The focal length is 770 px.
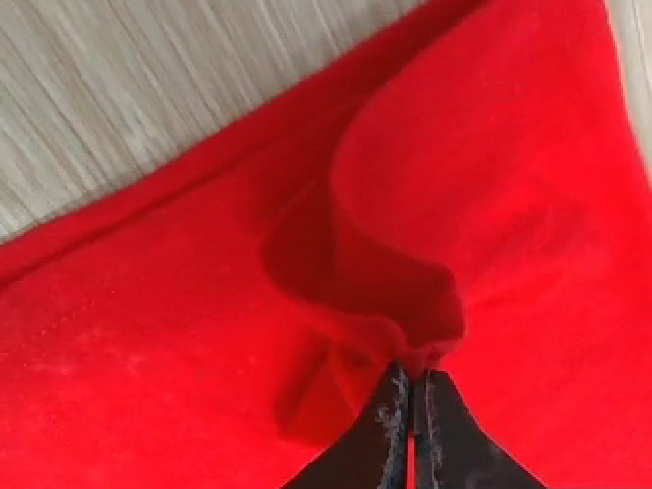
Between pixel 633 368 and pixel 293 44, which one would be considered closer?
pixel 293 44

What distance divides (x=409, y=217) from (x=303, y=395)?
0.054 m

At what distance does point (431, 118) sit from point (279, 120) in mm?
35

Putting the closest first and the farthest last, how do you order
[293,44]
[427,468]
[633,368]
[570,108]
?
[427,468]
[293,44]
[570,108]
[633,368]

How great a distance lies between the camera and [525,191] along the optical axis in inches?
7.84

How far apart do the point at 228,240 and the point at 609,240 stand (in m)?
0.113

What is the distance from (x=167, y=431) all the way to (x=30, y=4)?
0.099m

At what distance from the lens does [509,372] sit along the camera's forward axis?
230mm

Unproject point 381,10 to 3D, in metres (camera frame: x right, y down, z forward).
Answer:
(0.013, -0.050, 0.170)

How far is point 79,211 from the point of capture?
0.537 feet

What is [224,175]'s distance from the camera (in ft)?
0.558

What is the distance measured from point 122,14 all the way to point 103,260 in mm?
49

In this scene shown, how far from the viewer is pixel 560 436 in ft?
0.830

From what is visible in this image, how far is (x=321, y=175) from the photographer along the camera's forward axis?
177 mm

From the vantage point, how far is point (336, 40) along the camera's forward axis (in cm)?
16.9

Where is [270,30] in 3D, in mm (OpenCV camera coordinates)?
(-11, -43, 163)

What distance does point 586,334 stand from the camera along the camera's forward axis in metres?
0.237

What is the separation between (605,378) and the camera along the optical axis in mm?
248

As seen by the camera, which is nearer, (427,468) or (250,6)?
(427,468)

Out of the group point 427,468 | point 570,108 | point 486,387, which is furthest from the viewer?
point 486,387

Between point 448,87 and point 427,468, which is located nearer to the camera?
point 427,468

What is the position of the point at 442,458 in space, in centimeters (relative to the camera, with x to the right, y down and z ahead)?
(1.5, 2.8, 9.7)
